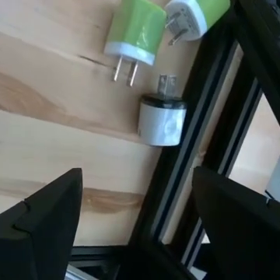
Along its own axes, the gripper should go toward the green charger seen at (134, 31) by 0 cm left and 6 cm up.
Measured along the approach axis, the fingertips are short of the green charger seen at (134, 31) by 7 cm.
